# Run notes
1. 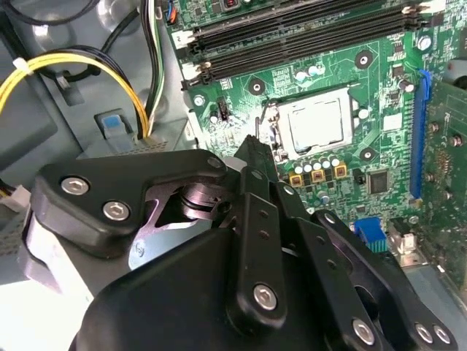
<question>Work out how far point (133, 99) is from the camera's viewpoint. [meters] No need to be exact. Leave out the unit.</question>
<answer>0.18</answer>
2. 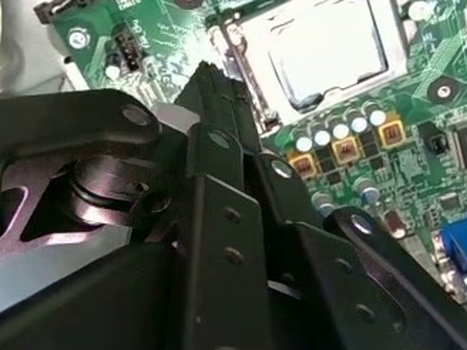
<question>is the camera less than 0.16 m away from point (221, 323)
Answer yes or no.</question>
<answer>Yes</answer>
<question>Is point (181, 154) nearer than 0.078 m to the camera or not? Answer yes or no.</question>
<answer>No</answer>
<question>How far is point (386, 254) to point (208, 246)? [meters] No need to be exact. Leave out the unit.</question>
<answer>0.05</answer>
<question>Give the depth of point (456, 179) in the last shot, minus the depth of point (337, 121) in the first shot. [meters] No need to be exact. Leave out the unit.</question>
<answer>0.04</answer>
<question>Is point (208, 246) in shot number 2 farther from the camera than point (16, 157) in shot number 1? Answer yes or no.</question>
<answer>No</answer>
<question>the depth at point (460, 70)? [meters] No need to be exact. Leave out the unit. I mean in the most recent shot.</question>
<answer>0.22</answer>
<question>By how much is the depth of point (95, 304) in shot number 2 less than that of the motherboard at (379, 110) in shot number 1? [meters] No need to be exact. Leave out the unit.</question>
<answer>0.14</answer>
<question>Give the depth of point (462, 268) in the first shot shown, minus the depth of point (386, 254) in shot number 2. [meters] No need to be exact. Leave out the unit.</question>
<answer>0.08</answer>
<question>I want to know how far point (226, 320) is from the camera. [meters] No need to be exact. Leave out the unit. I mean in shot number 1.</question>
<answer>0.06</answer>
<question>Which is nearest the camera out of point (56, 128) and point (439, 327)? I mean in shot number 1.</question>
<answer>point (439, 327)</answer>
